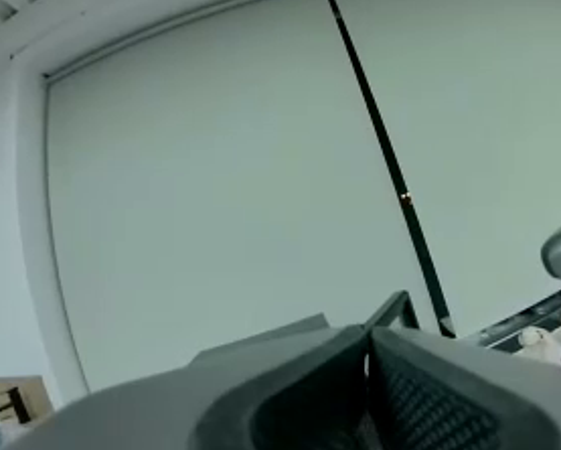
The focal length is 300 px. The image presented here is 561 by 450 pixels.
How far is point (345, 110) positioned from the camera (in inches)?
53.09

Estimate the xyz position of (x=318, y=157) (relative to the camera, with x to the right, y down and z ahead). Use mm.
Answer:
(167, -306, 1363)

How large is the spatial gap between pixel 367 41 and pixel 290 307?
1.33 metres

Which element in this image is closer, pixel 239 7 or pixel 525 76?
pixel 525 76

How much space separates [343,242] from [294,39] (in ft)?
3.42

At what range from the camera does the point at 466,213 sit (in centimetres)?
123.5

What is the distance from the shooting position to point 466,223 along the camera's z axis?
1.24 m

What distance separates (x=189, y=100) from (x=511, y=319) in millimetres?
1947

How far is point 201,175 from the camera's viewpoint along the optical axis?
145.4 centimetres

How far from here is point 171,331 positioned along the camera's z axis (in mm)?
1456

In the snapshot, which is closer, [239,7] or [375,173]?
[375,173]

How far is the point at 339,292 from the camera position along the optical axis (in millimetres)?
1332

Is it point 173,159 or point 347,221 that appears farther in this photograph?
point 173,159

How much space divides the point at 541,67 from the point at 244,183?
67.71 inches

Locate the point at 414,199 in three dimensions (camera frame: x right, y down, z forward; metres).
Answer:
(0.592, -0.104, 1.280)

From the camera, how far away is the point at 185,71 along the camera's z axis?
4.915 ft

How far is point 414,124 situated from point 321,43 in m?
0.64

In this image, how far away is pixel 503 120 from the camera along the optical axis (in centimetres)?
119.1

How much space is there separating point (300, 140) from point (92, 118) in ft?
3.83

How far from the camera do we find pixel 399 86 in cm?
129.2

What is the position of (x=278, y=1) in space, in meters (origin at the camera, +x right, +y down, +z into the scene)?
(-0.071, -1.199, 1.428)
